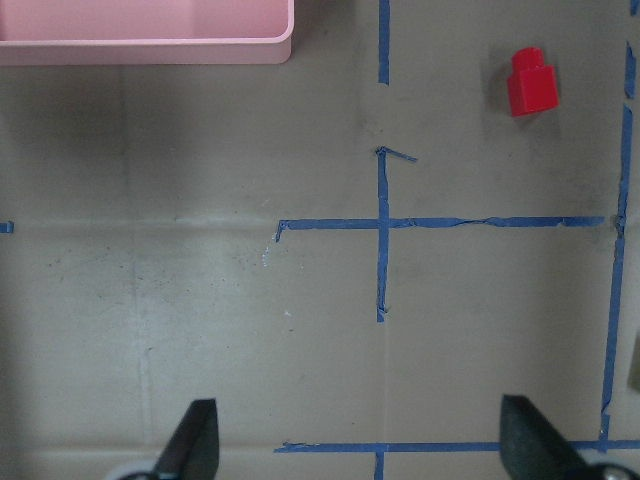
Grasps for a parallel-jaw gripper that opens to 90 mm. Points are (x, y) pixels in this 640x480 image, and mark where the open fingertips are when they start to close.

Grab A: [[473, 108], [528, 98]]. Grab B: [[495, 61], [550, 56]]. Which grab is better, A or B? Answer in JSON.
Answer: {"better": "B", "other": "finger_hits_object"}

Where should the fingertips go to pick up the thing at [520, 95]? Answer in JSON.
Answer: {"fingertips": [[492, 92], [560, 79]]}

